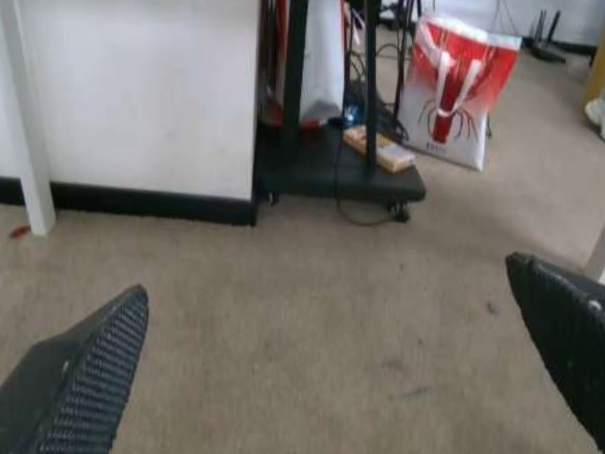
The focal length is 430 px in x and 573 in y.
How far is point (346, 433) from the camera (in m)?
0.63
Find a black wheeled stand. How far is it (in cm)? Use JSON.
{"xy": [304, 163], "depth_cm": 104.7}
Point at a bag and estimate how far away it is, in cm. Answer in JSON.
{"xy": [461, 63], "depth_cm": 123.1}
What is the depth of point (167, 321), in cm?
74.3
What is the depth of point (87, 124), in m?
0.87
